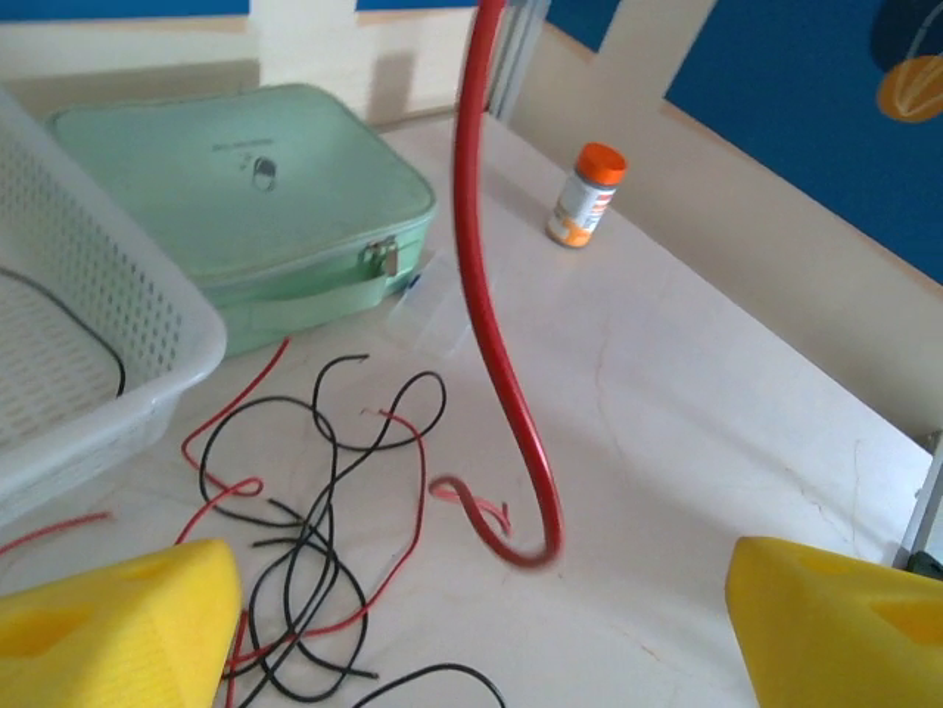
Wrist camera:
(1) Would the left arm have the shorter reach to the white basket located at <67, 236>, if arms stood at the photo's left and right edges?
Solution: yes
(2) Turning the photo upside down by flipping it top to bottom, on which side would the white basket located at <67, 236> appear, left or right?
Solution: left
